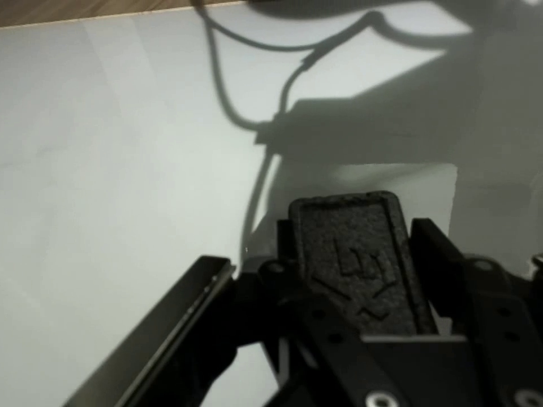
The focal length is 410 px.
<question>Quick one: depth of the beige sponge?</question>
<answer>Not in this picture</answer>
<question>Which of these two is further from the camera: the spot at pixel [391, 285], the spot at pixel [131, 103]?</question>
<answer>The spot at pixel [131, 103]</answer>
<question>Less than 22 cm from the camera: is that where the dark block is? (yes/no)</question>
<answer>Yes</answer>
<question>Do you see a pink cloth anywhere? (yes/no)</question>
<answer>No</answer>
